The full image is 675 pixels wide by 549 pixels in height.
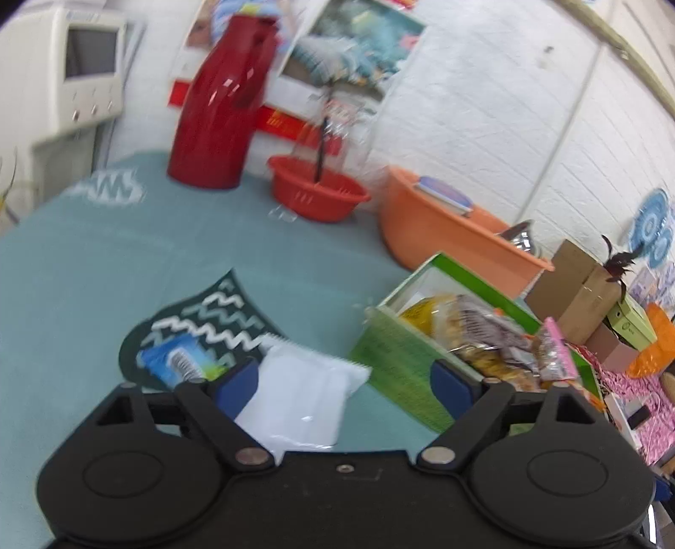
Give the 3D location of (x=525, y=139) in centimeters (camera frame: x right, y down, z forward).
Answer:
(43.1, -32.0, 58.9)

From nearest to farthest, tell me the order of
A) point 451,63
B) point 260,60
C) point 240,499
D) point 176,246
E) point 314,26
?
point 240,499 → point 176,246 → point 260,60 → point 314,26 → point 451,63

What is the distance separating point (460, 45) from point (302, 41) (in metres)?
0.310

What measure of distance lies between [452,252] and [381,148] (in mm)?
277

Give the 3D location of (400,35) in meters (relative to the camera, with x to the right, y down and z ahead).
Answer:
(0.110, -0.438, 0.445)

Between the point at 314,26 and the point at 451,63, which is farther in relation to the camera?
the point at 451,63

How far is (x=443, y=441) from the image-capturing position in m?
0.061

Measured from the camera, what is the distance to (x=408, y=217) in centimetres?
45.5

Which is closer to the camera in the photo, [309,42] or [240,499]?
[240,499]

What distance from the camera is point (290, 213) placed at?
1.603 ft

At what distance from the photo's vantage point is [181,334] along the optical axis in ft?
0.660

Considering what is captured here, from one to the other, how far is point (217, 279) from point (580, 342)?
1.028m

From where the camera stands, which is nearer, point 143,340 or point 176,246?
point 143,340

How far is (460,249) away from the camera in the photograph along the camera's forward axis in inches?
17.05

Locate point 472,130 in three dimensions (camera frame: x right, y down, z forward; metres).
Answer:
(0.283, -0.309, 0.578)

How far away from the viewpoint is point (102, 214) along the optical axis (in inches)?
11.65

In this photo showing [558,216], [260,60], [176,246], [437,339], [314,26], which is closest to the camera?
[437,339]

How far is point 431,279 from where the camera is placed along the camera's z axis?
40.8cm

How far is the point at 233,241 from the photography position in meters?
0.358

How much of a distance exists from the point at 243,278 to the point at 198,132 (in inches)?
10.70

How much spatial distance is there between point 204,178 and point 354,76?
31.5cm

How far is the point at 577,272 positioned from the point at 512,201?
0.287m

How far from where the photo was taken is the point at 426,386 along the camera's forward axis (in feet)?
0.725
